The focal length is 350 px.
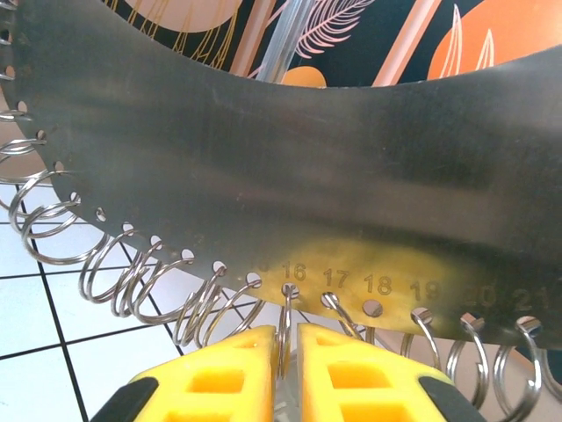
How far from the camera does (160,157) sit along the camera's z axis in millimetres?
91

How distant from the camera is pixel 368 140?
7.4 centimetres

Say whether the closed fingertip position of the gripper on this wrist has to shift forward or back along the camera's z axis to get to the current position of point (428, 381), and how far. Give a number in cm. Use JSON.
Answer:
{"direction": "back", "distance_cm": 3.2}

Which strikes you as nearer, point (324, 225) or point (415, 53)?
point (324, 225)

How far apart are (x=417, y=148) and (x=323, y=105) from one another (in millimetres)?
22

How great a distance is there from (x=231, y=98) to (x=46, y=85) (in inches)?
2.10

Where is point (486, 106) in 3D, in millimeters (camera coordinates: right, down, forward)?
(39, -20, 64)

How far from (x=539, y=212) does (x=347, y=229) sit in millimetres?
38

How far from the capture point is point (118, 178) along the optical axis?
0.097 meters

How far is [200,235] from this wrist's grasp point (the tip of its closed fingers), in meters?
0.038

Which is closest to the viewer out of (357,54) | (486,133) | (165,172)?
(486,133)

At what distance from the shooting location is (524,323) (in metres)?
0.073

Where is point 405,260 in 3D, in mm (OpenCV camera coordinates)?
(28, 10, 78)

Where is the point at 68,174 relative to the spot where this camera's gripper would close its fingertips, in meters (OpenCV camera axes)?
(-0.065, -0.046, 0.009)

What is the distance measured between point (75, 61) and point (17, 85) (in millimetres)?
22

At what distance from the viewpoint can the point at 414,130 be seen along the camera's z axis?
0.070m

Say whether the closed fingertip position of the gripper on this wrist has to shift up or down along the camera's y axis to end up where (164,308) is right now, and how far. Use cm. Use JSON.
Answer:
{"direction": "down", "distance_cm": 7.6}

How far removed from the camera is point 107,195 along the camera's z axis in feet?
0.328

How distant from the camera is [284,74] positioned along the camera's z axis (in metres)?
0.746

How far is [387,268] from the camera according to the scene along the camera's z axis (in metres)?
0.081

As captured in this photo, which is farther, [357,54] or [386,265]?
[357,54]

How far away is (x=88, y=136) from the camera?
95mm

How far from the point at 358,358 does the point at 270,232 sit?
36 mm

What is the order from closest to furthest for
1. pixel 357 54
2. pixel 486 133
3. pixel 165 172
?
pixel 486 133
pixel 165 172
pixel 357 54

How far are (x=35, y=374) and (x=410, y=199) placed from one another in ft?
1.121

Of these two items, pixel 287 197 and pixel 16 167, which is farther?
pixel 16 167

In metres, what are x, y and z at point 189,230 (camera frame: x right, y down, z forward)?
(-0.025, 0.004, 0.095)
